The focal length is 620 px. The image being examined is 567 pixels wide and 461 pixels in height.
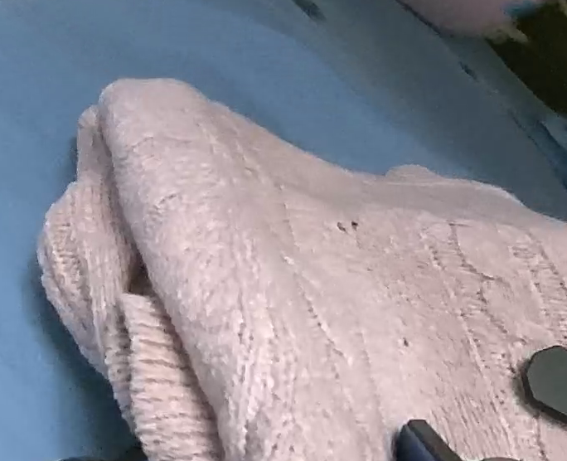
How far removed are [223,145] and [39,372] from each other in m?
0.09

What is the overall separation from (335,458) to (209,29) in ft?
1.06

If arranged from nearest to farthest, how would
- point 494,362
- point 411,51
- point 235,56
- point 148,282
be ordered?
1. point 148,282
2. point 494,362
3. point 235,56
4. point 411,51

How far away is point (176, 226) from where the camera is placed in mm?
147

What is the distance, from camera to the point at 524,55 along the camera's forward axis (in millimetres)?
1089

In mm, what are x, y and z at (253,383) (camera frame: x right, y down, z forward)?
(-6, 31, 123)

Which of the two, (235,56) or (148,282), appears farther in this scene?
(235,56)

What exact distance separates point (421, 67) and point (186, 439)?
0.65m

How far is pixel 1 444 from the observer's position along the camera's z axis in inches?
5.87

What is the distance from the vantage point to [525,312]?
0.636ft

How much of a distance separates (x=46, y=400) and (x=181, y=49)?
0.23 meters

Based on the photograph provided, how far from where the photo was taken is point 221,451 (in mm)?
124

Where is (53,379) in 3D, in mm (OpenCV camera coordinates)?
(-69, 43, 173)

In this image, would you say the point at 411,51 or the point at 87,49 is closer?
the point at 87,49

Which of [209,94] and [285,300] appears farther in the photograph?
[209,94]

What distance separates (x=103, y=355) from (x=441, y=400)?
0.09 meters

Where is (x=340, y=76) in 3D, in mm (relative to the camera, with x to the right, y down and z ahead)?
(47, -129, 508)

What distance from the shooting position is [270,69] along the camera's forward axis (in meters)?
0.40

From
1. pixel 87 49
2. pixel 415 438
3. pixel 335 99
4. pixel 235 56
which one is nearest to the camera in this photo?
pixel 415 438

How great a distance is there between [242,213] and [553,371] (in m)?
0.10

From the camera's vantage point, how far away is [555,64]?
1099 mm

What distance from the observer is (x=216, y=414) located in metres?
0.12

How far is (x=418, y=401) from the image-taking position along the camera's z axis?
0.16 metres
